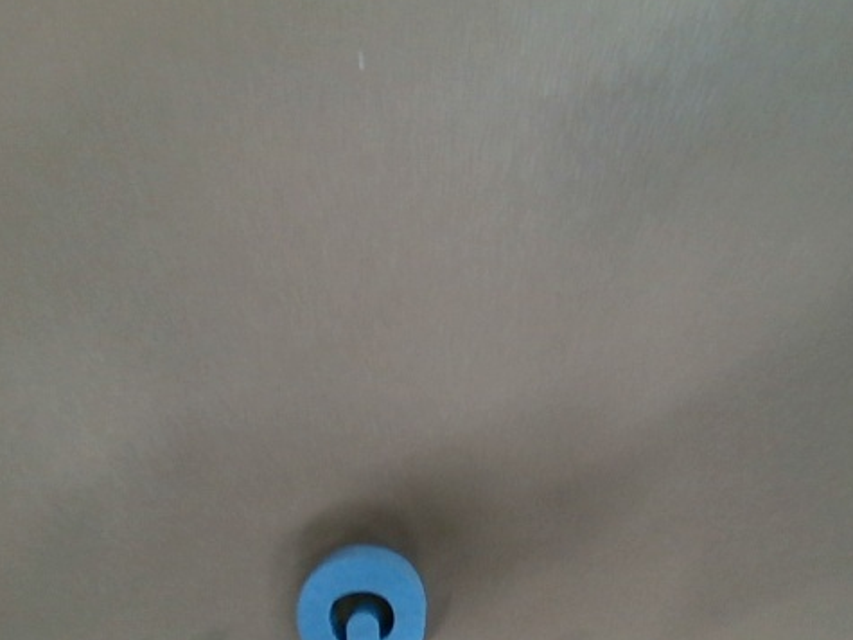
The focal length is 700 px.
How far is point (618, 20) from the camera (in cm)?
15.0
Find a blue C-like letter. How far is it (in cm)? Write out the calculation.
Pixel: (360, 568)
Edges: (297, 610), (426, 610)
Apparent span = 426 - 297 = 129 px
Actual span ≈ 3.1 cm
Depth = focal length × actual span / apparent span = 700 × 3.1 / 129 = 16.8 cm
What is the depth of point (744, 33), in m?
0.150
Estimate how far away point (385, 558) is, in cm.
16.8
